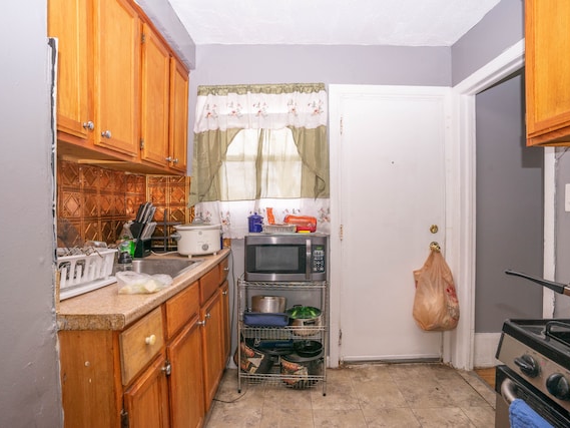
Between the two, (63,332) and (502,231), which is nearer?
(63,332)

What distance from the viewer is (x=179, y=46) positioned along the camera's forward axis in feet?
6.96

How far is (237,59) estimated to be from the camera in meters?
2.46

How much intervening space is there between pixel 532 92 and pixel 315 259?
138cm

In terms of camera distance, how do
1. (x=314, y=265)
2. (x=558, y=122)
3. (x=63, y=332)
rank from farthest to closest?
(x=314, y=265), (x=558, y=122), (x=63, y=332)

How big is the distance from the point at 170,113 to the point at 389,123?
1516 millimetres

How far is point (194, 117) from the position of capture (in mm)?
2449

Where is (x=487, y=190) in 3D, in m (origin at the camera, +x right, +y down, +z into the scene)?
(1.50, -0.17, 2.46)

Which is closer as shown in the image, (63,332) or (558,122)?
(63,332)

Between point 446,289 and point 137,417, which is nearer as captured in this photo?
point 137,417

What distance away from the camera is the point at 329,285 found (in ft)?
8.04

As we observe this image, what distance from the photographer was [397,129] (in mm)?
2458

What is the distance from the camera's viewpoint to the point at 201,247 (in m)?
2.09

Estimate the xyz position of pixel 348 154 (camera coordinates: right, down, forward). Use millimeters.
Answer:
(463, -432, 2455)

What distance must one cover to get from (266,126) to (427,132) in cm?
118

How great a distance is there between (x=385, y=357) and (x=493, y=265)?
3.48 feet

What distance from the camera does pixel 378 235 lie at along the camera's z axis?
248 centimetres

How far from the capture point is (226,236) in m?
2.44

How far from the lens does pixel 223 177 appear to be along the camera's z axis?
7.99 ft

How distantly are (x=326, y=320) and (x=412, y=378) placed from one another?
74 centimetres

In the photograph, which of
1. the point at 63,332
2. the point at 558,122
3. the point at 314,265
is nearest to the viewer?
the point at 63,332

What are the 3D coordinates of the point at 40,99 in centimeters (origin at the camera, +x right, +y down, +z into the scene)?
(-50, -24, 71)

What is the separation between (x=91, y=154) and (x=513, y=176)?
273 centimetres
